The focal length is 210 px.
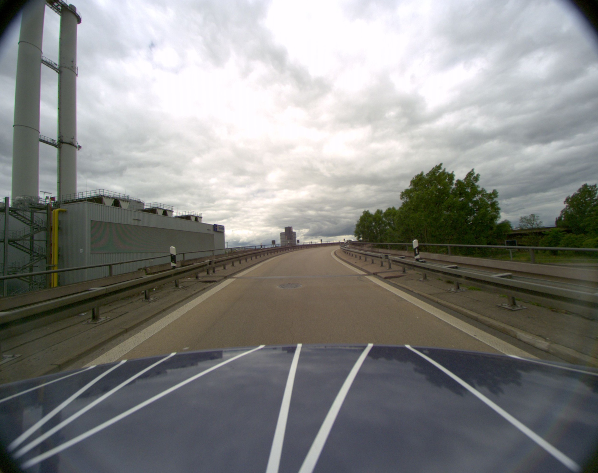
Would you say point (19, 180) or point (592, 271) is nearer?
point (592, 271)

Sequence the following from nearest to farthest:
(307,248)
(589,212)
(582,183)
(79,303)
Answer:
(79,303) → (307,248) → (589,212) → (582,183)

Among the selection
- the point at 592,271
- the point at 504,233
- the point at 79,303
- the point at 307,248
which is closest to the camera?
the point at 79,303

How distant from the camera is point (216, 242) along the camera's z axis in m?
61.4

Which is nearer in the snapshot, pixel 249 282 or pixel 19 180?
pixel 249 282

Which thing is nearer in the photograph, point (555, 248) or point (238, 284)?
point (238, 284)

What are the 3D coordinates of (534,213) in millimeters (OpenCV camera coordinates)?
(63556, -6729, 57010)

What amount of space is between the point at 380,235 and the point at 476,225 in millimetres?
19254

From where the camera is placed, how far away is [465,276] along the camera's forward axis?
6.20 meters

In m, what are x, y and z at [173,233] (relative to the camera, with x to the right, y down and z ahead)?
(-28.00, -1.10, 46.39)

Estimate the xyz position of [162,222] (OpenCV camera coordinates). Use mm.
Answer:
(-28713, -3400, 43688)

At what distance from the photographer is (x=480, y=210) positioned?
1114cm

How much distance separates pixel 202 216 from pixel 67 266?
29.6m

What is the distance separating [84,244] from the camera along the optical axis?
30892 mm

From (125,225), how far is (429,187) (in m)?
44.9

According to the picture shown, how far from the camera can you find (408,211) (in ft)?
46.7

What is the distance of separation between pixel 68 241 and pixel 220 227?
33.3m

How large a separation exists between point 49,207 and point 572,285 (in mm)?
49845

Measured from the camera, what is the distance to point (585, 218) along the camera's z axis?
47249mm

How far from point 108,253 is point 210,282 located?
37.1 metres

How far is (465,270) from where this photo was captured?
6.00m

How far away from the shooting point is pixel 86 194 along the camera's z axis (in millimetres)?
35256

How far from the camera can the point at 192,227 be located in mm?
52133
